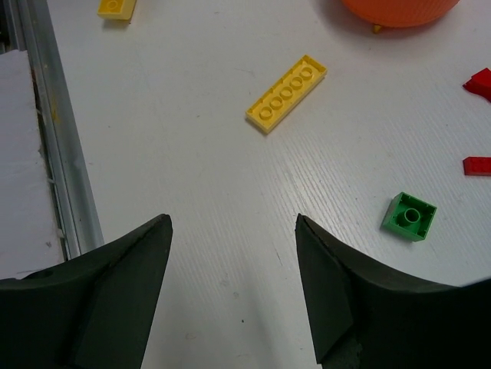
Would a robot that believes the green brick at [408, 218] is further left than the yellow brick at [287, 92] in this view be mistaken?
yes
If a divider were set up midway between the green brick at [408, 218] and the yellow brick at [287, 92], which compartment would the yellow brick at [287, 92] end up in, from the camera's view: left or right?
left
